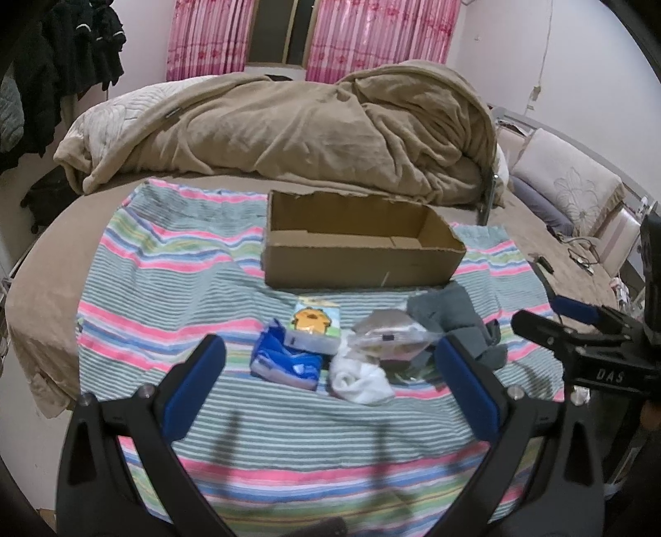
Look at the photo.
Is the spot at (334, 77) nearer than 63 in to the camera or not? no
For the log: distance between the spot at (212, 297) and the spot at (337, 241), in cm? That's roughly 20.0 cm.
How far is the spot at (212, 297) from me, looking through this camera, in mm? Approximately 252 mm.
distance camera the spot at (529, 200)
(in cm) Estimated at 101.4 cm.
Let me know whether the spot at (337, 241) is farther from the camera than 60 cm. no
